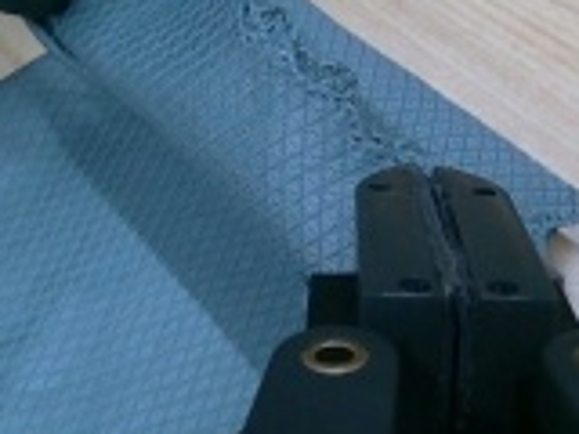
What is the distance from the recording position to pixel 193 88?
0.129m

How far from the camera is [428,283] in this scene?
3.06 inches

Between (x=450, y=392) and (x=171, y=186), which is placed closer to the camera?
(x=450, y=392)

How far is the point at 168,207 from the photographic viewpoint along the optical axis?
158 millimetres

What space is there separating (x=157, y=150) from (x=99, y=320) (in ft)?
0.133

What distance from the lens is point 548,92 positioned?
16.3 cm

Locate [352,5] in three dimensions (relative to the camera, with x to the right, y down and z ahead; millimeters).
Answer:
(15, -50, 186)

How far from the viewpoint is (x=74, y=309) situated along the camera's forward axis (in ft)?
0.479

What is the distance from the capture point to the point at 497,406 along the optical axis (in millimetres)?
77

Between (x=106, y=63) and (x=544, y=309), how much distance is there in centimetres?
9.6

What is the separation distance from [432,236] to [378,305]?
1.5cm

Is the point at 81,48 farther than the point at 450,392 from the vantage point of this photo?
Yes

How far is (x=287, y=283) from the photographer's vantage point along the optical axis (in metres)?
0.138

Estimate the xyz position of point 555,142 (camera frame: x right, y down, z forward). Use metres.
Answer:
(0.054, -0.015, 0.156)

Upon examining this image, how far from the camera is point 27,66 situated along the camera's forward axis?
0.618 feet

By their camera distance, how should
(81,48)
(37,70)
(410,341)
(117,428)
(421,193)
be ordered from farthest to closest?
(37,70) > (81,48) > (117,428) > (421,193) > (410,341)
